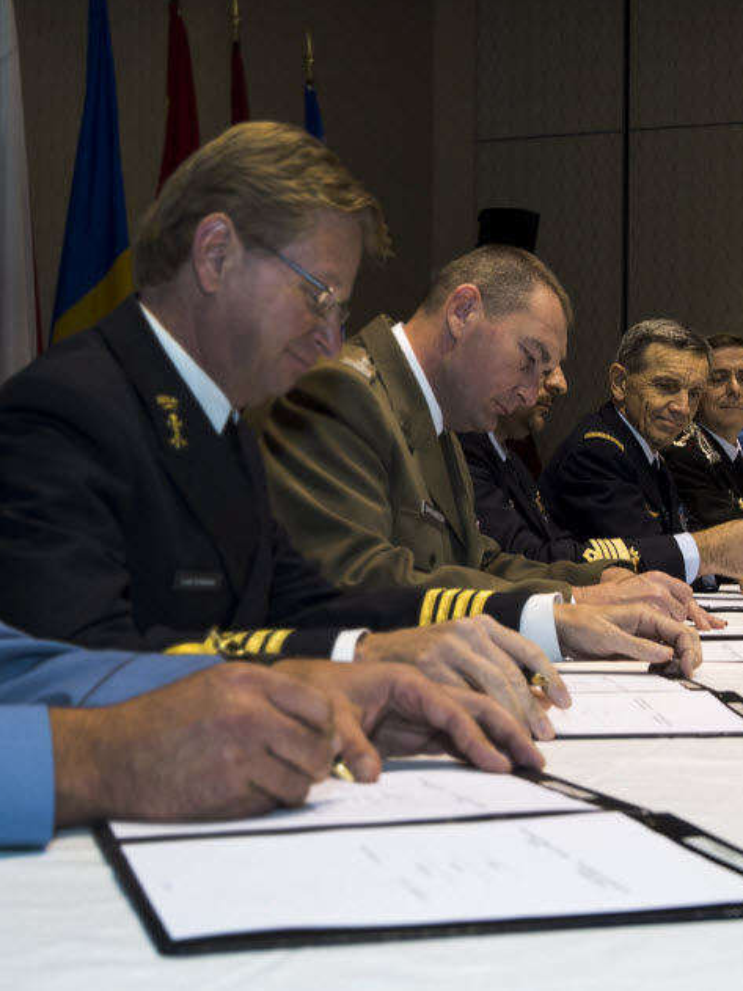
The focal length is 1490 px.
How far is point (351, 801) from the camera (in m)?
1.147
